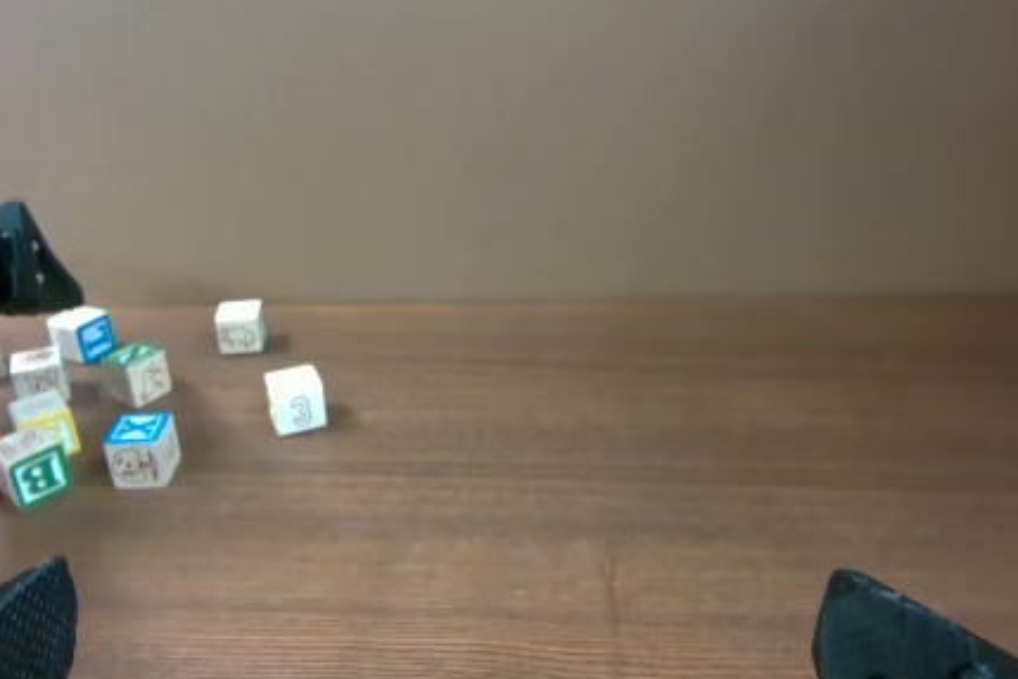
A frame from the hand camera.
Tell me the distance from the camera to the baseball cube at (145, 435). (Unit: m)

0.412 m.

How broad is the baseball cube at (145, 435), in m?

0.038 m.

